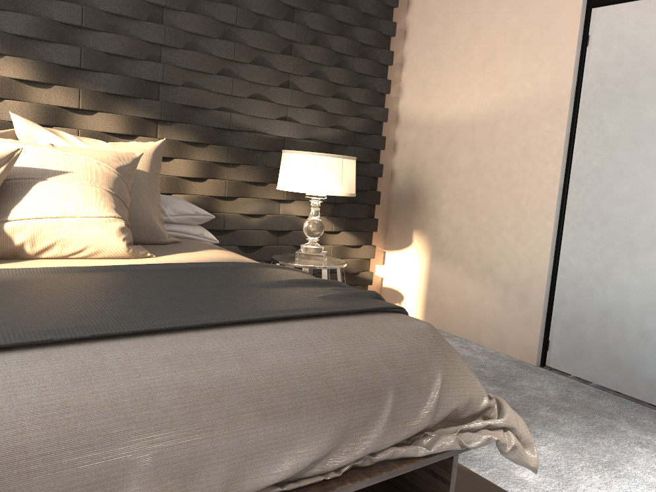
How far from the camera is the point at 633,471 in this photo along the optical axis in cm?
209

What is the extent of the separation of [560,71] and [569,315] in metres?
1.38

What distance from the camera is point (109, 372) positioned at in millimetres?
1239

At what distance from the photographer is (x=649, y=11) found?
278cm

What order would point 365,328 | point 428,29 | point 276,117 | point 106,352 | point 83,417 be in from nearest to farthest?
point 83,417 → point 106,352 → point 365,328 → point 276,117 → point 428,29

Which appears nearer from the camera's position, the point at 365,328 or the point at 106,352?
the point at 106,352

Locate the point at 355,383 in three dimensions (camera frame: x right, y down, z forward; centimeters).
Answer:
(7, 35, 149)

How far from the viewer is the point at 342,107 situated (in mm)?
3921

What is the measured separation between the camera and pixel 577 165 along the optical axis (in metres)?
3.12

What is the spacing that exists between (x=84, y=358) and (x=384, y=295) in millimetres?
3321

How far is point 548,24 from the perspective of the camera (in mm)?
3214

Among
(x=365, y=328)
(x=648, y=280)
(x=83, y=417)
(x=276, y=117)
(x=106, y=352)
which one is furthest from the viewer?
(x=276, y=117)

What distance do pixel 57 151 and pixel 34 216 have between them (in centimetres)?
31

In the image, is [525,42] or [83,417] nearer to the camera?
[83,417]

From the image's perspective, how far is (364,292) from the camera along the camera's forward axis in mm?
1975

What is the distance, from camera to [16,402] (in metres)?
1.12

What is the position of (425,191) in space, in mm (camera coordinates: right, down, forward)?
(687, -386, 4065)

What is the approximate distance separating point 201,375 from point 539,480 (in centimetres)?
134

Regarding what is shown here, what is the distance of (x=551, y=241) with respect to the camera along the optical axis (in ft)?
10.5

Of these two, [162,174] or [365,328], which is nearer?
[365,328]

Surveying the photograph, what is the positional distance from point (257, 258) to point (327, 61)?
4.43ft

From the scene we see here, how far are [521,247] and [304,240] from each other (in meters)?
1.41

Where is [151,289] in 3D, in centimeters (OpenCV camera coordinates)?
(-49, 12, 170)
